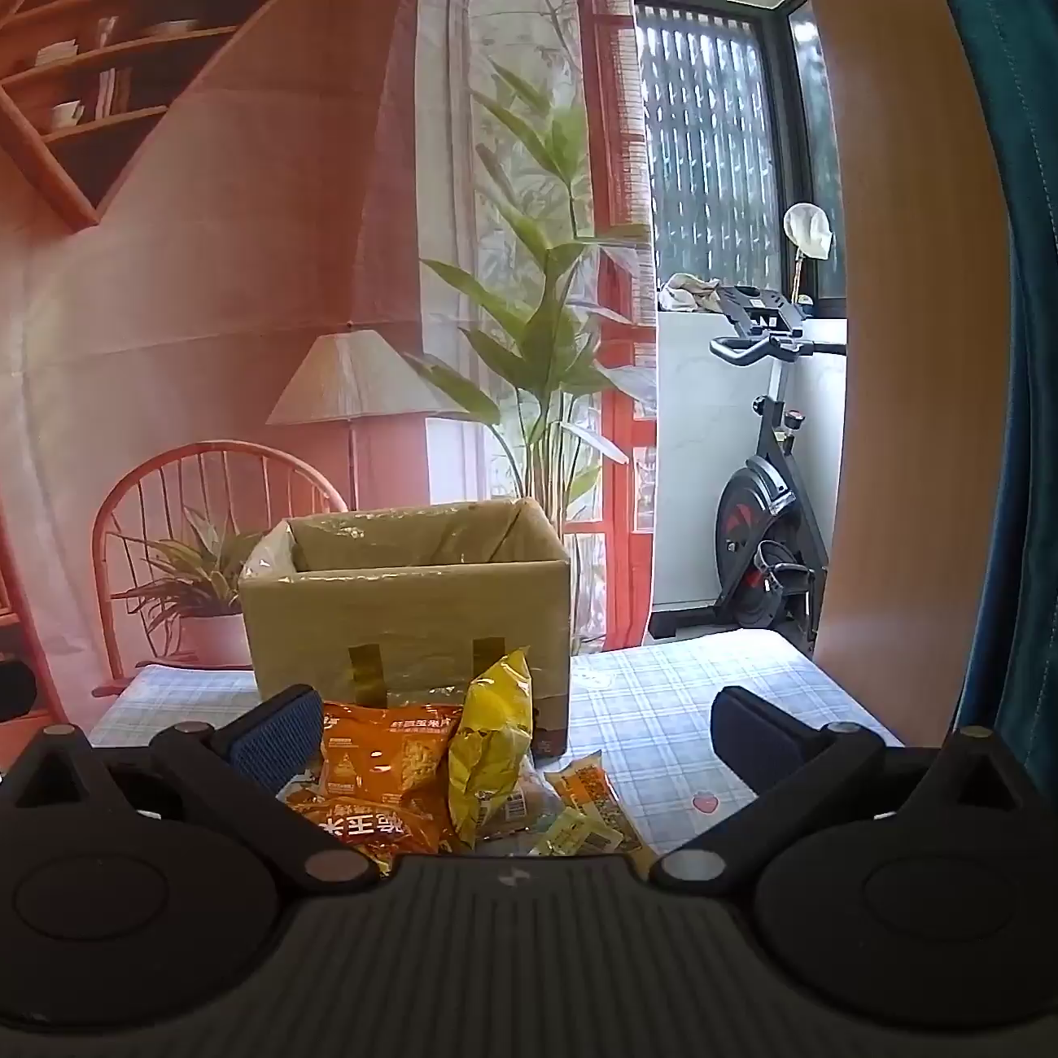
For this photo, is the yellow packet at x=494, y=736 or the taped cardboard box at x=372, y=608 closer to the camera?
The yellow packet.
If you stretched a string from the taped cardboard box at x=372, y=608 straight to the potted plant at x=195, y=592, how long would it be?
440 mm.
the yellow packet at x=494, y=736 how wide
55 mm.
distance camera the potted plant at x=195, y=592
804 mm.
